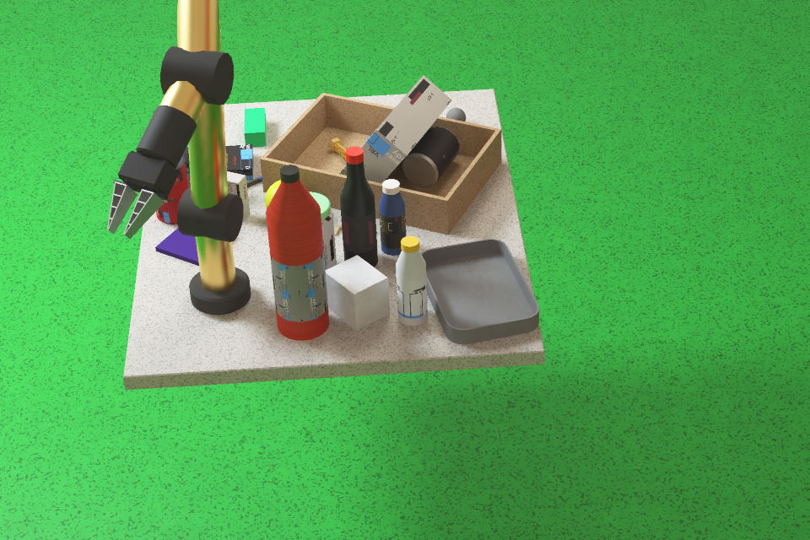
Of the block at (x=256, y=126) and pixel (x=178, y=56), the one with the larger depth is the block at (x=256, y=126).
Measured point to point, the box at (x=357, y=292) and the bottle at (x=391, y=218) are 21 centimeters apart.
The camera is separated from the box at (x=357, y=292) by 272 centimeters.
Along the camera's viewing axis, the bottle at (x=391, y=218) is 288 centimeters out.
The distance from the camera to pixel (x=709, y=99) is 471 centimeters.
In this image, the depth of the bolt at (x=337, y=148) is roughly 319 centimeters.
